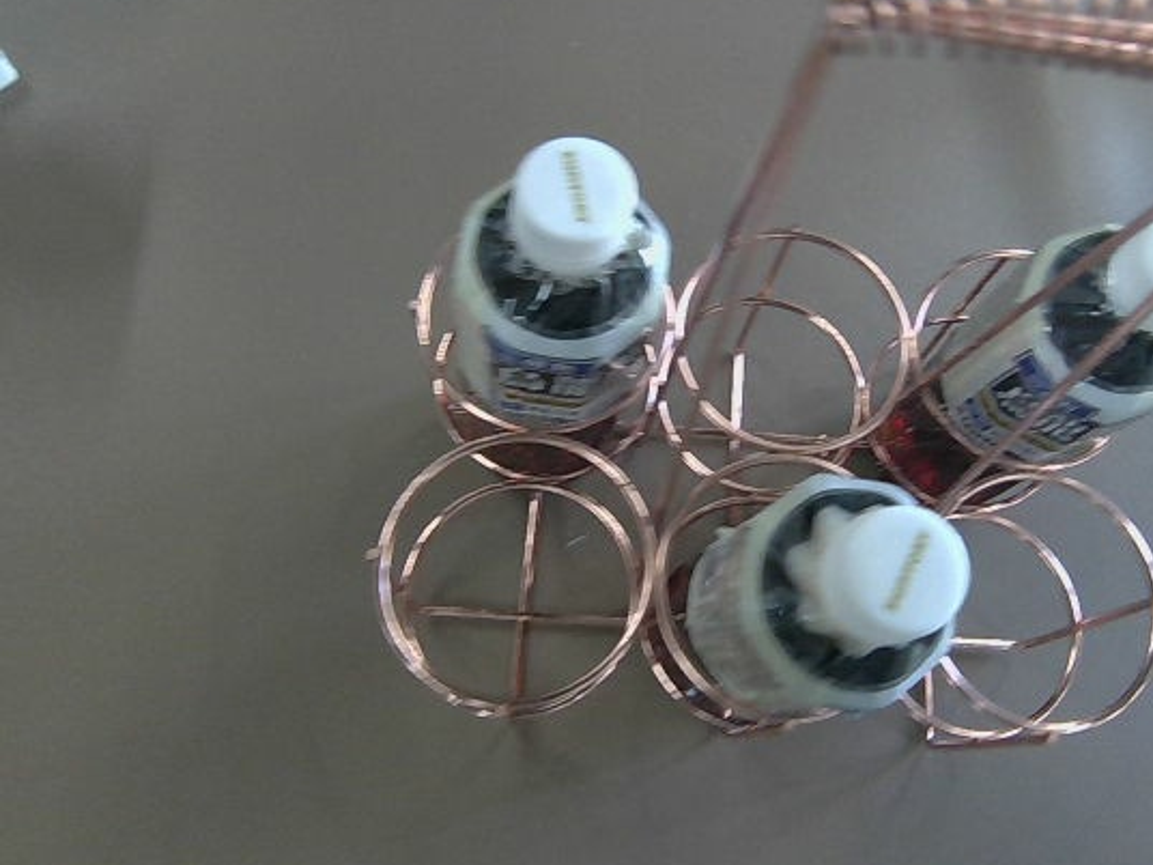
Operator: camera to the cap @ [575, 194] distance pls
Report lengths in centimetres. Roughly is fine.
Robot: 27 centimetres.
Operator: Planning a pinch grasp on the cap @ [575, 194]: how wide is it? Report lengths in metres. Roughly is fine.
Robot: 0.03 metres.
